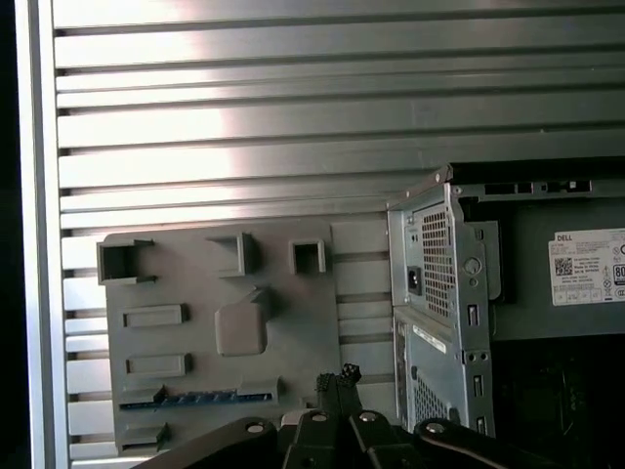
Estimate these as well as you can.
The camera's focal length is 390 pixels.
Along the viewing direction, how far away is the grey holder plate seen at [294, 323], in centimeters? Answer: 37.1
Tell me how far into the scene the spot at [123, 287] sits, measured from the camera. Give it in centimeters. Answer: 36.8
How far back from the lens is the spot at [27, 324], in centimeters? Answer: 37.1
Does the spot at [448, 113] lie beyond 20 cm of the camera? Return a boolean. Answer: True
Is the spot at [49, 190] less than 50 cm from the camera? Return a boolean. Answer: True
